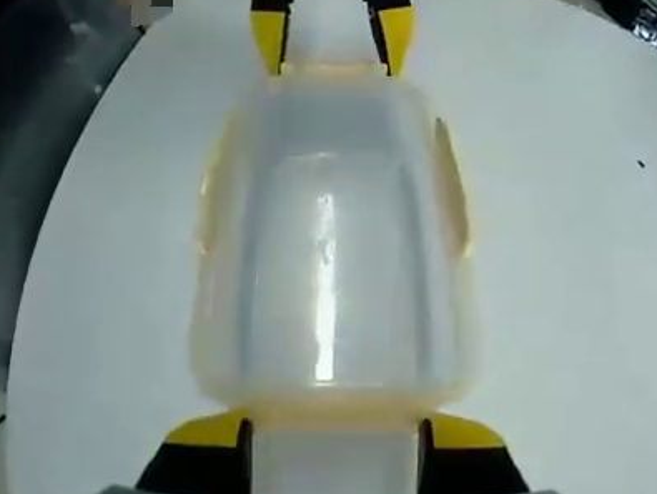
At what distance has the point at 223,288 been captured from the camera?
0.20 meters

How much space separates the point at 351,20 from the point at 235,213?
0.938 feet

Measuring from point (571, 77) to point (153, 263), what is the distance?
50.1cm

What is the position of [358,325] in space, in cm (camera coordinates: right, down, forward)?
(1.7, 4.5, 19.6)

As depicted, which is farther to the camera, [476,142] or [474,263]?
[476,142]

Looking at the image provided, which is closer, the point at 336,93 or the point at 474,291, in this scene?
the point at 474,291

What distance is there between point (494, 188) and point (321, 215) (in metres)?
0.13

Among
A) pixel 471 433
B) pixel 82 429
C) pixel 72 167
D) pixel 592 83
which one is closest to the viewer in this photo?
pixel 471 433

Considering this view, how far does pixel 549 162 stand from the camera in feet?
0.85

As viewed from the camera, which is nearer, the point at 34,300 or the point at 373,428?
the point at 373,428

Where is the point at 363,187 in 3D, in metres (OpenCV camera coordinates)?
(0.024, -0.041, 0.238)

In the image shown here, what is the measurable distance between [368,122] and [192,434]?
239 millimetres

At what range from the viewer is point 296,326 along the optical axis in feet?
0.64

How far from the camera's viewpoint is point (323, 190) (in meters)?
0.24

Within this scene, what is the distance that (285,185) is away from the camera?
0.24 metres

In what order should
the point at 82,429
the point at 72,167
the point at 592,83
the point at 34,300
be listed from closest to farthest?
the point at 82,429 < the point at 34,300 < the point at 72,167 < the point at 592,83

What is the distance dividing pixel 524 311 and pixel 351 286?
11.5 cm

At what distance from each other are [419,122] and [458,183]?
64 millimetres

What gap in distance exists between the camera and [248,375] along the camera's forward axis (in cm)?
18.1

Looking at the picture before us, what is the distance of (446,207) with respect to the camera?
9.15 inches

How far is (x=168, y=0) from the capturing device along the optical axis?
403 millimetres

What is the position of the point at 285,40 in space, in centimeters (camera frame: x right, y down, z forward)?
(-2.6, -12.2, 18.2)

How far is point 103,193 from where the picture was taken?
0.771ft
